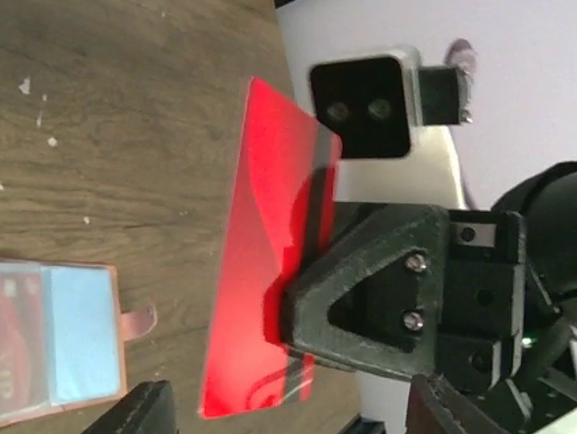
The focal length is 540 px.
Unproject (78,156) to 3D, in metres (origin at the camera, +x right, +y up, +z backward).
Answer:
(-0.172, 0.050, -0.437)

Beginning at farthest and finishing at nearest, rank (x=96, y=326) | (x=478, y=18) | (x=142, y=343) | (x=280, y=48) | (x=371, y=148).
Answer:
(x=280, y=48)
(x=478, y=18)
(x=142, y=343)
(x=96, y=326)
(x=371, y=148)

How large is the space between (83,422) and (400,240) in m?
0.309

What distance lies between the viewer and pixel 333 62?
0.211 m

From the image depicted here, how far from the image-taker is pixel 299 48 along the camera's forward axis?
0.920 metres

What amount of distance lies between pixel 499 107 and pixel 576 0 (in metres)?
0.170

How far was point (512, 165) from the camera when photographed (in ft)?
2.523

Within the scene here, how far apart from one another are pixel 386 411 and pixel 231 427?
1.333 ft

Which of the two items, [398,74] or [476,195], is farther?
[476,195]

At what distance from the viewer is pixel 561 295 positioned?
27.4cm

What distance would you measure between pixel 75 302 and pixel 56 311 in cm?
1.9

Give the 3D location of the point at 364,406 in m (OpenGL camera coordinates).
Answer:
(0.125, -0.308, -0.869)

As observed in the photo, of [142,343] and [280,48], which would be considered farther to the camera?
[280,48]

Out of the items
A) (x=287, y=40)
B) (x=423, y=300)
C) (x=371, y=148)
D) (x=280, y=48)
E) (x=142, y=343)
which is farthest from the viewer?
(x=287, y=40)

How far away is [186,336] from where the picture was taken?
501 mm

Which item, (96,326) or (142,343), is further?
(142,343)

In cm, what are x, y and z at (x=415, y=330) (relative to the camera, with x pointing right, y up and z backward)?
(4.6, -4.1, -19.3)

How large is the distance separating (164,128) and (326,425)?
0.432 meters

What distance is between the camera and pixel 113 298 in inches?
16.72

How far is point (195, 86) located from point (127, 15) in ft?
0.359

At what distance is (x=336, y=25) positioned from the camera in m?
0.889

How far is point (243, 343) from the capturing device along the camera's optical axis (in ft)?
0.457

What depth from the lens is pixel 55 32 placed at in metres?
0.446
